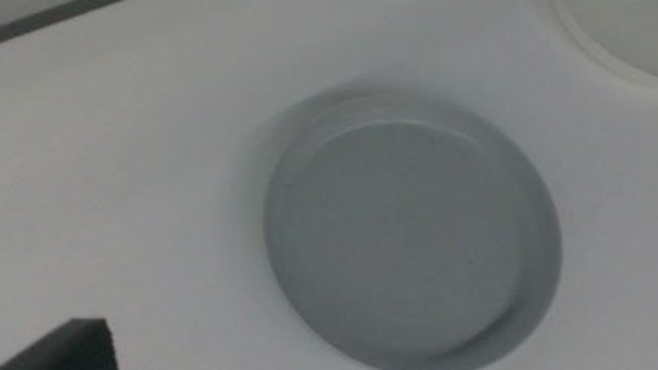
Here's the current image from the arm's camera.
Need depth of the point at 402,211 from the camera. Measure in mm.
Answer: 463 mm or so.
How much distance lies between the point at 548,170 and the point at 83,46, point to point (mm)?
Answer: Approximately 320 mm.
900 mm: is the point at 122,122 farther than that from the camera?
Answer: no
